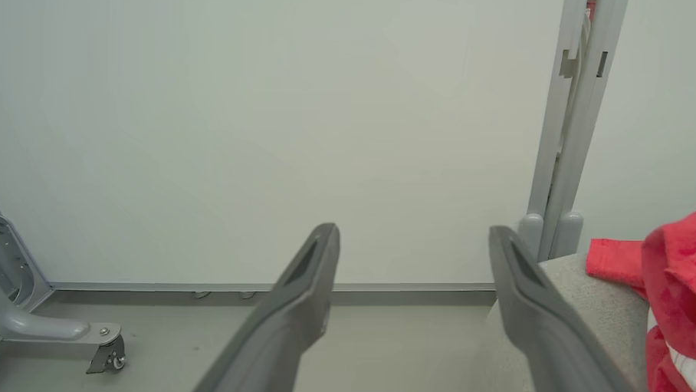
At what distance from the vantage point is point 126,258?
78.8cm

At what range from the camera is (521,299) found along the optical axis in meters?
0.076

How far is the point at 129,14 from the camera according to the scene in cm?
58.1

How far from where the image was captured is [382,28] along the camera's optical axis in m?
0.540

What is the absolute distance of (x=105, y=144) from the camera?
680 mm

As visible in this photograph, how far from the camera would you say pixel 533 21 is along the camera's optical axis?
504mm

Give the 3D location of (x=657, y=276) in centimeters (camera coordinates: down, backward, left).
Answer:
(4.8, -20.2, -19.0)

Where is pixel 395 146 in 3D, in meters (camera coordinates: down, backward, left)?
(-0.080, -0.609, -0.076)

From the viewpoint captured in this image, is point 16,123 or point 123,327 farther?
point 123,327

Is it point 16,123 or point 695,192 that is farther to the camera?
point 16,123

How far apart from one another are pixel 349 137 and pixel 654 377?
0.505m

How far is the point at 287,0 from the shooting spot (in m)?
0.543

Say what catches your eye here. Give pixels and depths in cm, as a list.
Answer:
- seat (617, 331): 25.8 cm

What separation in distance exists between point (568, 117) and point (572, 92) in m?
0.038

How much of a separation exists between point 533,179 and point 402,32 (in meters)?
0.311

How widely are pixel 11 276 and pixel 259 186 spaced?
56.6 centimetres

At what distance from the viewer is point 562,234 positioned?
24.45 inches

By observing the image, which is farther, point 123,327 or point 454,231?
point 123,327
